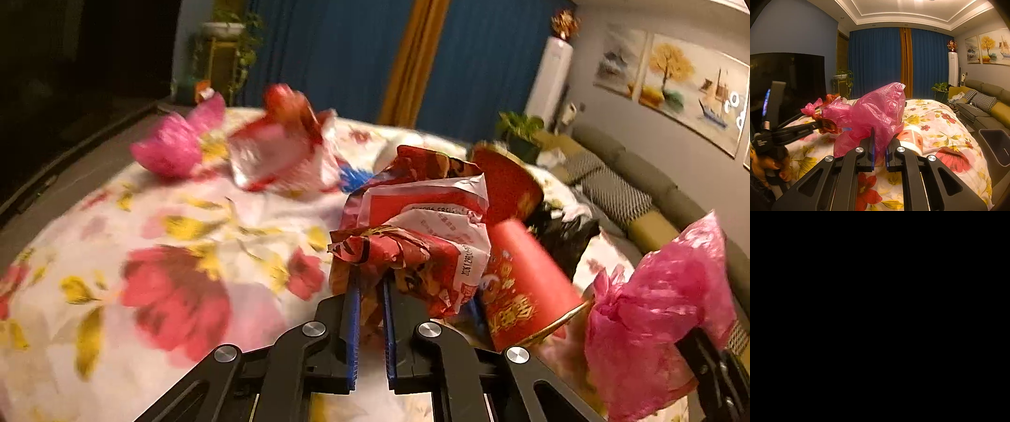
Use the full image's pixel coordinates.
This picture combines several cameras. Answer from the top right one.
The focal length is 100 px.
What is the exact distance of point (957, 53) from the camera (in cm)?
216.4

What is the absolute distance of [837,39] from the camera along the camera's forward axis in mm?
2059

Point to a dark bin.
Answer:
[995, 146]

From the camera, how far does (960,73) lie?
2322 mm

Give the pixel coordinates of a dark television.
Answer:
[790, 74]

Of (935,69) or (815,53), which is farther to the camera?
(935,69)

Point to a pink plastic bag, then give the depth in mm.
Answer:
(878, 110), 108 mm

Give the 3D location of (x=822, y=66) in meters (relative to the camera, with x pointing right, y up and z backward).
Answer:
(-1.003, 0.687, -1.449)

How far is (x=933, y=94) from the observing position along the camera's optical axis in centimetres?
287.9

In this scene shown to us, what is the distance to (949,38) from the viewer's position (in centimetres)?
220.5

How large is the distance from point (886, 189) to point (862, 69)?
3.158 metres

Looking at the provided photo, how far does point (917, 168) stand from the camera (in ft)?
0.181

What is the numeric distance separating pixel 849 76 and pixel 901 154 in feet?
7.505

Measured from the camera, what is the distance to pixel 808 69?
1.143 meters

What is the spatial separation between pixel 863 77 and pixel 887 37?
1515mm

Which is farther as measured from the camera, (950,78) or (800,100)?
(950,78)

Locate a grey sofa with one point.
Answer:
(971, 110)

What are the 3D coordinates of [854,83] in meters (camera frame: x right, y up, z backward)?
(-0.805, 0.744, -3.116)

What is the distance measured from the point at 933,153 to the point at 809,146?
306 millimetres

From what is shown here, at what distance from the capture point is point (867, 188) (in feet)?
0.412

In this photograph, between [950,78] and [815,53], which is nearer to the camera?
[815,53]

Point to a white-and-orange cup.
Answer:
(913, 139)
